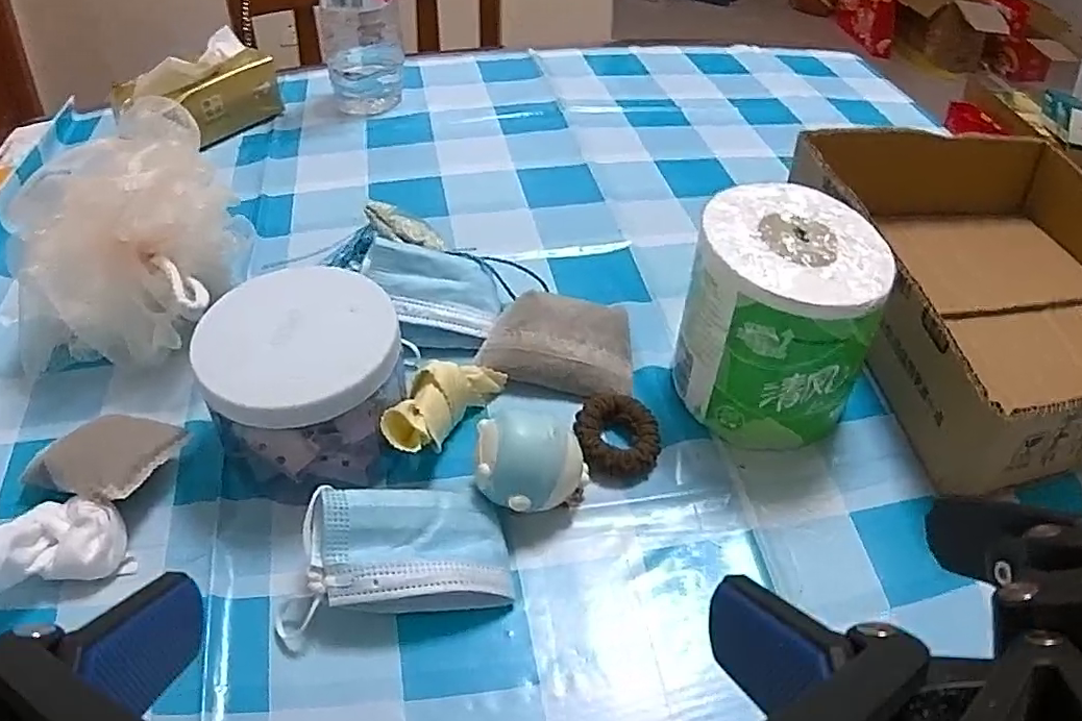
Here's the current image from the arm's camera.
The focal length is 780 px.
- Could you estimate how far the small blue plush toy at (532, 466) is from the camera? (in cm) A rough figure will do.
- It's roughly 33 centimetres from the lens.
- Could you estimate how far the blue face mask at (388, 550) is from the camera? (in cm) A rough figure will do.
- It's roughly 32 centimetres from the lens.
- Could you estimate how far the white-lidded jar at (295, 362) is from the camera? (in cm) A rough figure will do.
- It's roughly 34 centimetres from the lens.
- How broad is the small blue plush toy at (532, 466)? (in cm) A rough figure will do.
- Something like 5 centimetres.
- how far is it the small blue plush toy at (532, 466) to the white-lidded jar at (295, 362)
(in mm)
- It's about 113 millimetres.
